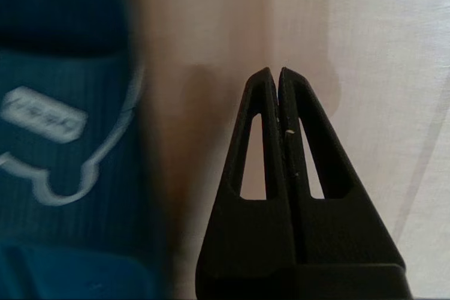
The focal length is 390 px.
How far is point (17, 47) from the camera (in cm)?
18.0
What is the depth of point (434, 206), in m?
0.206
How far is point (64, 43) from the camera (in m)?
0.186
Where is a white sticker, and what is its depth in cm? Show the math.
Pixel: (36, 112)
Edge pixels: (4, 99), (81, 132)
Apparent span = √((81 − 4)² + (132 − 99)²) = 84 px
Actual span ≈ 3.8 cm
Distance from the camera = focal length × actual span ÷ apparent span = 390 × 3.8 ÷ 84 = 17.6 cm
